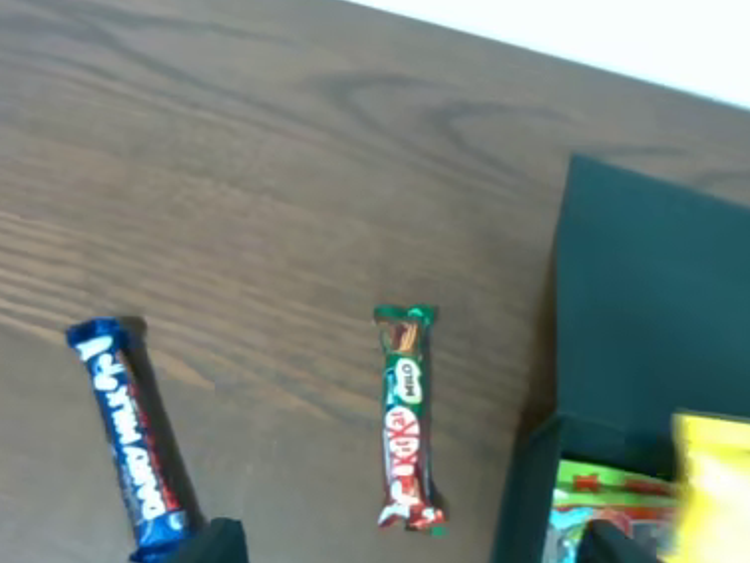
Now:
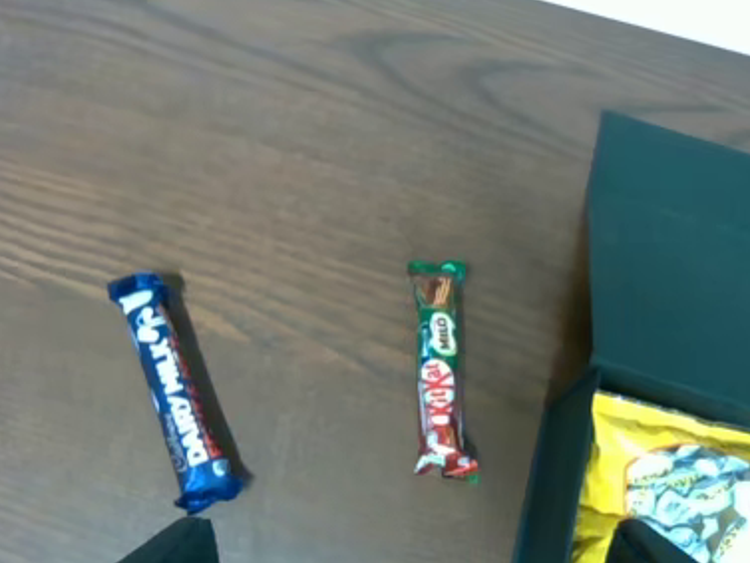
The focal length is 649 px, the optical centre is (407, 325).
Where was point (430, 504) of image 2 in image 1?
[393, 558]
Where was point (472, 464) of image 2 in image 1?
[437, 515]
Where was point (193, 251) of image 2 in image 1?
[157, 295]
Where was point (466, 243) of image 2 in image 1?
[434, 286]
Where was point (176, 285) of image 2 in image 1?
[137, 330]
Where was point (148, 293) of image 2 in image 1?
[107, 339]
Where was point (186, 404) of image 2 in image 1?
[143, 455]
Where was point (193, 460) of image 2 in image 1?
[150, 513]
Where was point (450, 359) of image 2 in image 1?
[415, 406]
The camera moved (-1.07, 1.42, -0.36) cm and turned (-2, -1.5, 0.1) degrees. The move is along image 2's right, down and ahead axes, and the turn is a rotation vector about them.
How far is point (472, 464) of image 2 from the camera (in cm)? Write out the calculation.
Same point in image 1: (437, 515)
Lens distortion: small
Corrected for the turn = (437, 515) rotated by (2, 1.5, -0.1) degrees = (454, 491)
Parallax in y = 491 - 464 = 27 px
Pixels from centre = 491 - 325 = 166 px
Depth = (focal length × move down - pixels from centre × move ahead) / parallax = (649 × 1.42 - 166 × (-0.36)) / 27 = (921.58 - (-59.76)) / 27 = 981.34 / 27 = 36.3 cm
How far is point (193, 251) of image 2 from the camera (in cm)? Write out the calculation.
Same point in image 1: (157, 295)
Lens distortion: small
Corrected for the turn = (157, 295) rotated by (2, 1.5, -0.1) degrees = (176, 273)
Parallax in y = 273 - 251 = 22 px
Pixels from centre = 273 - 325 = -52 px
Depth = (focal length × move down - pixels from centre × move ahead) / parallax = (649 × 1.42 - (-52) × (-0.36)) / 22 = (921.58 - 18.72) / 22 = 902.86 / 22 = 41.0 cm
